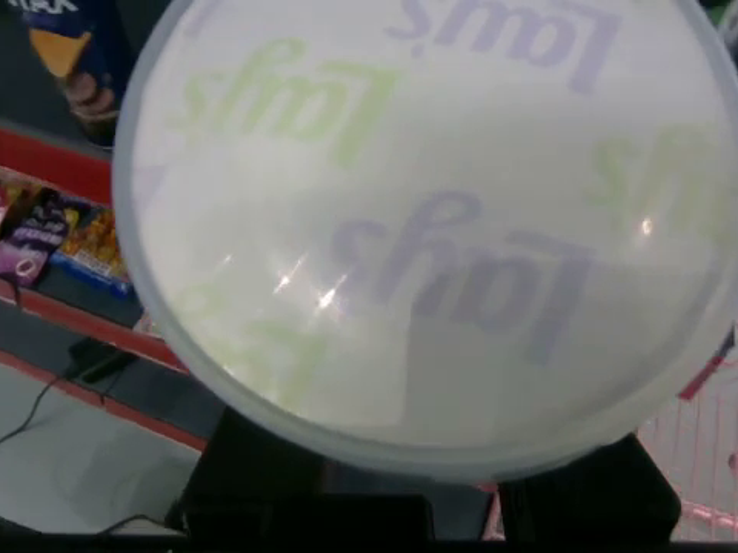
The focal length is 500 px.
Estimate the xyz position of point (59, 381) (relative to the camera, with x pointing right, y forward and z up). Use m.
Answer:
(-0.719, 1.151, -0.245)

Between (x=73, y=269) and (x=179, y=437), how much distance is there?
47.2 cm

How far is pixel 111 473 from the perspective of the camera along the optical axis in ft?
3.79

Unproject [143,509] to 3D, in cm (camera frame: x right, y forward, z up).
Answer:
(-50.6, 111.7, -52.3)

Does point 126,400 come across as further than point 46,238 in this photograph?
Yes

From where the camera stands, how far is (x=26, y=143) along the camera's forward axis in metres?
0.43

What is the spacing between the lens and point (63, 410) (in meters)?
1.22

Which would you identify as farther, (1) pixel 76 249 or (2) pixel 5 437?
(2) pixel 5 437

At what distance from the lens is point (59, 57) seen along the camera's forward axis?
0.34 metres

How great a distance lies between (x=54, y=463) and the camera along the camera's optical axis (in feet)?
3.82

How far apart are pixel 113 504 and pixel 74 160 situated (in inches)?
39.09

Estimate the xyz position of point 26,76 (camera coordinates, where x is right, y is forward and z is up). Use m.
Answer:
(-0.326, 0.471, 0.191)

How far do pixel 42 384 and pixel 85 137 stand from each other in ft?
3.53

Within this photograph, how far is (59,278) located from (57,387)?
48.2cm

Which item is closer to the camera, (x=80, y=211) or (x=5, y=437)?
(x=80, y=211)

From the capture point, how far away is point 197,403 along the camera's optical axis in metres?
1.13

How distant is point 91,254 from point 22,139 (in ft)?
1.44

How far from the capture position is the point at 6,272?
0.83m

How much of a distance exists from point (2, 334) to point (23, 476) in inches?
13.42

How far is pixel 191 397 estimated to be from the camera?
3.725 ft

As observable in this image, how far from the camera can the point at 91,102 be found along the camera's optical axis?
1.195 feet
